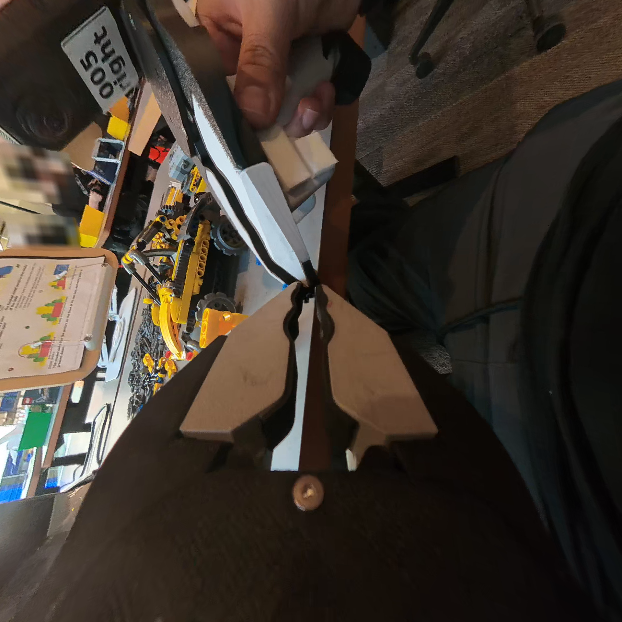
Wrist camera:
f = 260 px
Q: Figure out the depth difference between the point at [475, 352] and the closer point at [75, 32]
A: 7.3 centimeters.
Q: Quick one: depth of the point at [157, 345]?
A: 41.3 centimeters.
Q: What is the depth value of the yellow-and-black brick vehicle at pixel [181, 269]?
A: 24.8 centimeters.
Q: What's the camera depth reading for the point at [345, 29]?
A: 16.1 centimeters.
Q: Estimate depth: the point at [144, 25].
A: 11.0 centimeters.
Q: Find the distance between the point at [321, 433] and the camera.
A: 17.5 centimeters.
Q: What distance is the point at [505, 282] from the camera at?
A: 17.6 centimeters.
